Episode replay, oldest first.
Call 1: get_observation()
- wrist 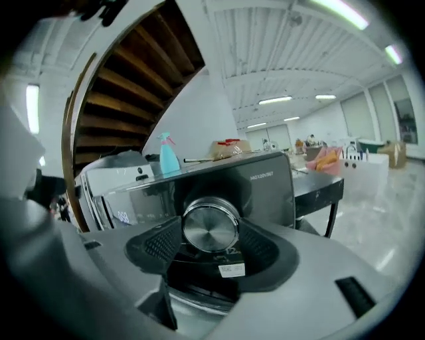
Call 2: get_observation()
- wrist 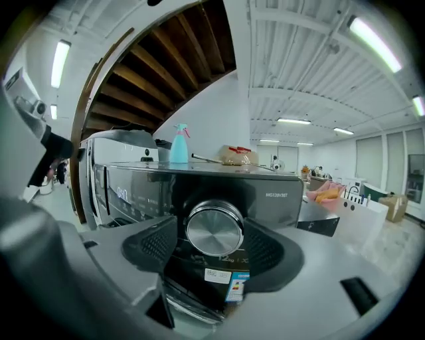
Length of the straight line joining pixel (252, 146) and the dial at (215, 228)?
6947 mm
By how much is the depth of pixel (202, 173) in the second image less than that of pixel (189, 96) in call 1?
1395 mm
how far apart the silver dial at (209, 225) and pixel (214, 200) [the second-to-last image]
24 mm
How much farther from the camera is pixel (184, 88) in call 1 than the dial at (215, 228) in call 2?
1389 mm
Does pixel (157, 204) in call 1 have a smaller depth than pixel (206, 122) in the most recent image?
Yes
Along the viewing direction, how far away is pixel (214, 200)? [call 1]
92 mm
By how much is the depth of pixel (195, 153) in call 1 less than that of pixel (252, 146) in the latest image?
4627 mm
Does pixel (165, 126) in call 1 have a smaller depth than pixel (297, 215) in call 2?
No
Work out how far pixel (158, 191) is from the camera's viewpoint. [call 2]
108 mm
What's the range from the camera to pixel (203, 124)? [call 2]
1643 mm
